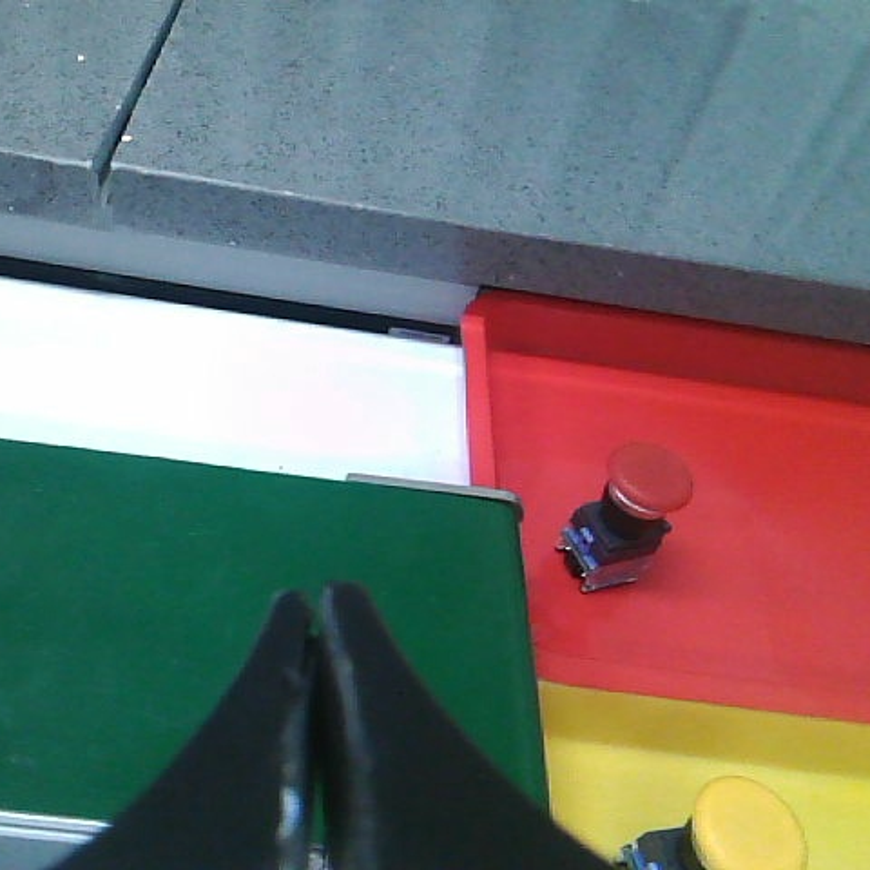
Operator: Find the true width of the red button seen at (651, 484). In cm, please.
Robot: Roughly 3.6 centimetres.
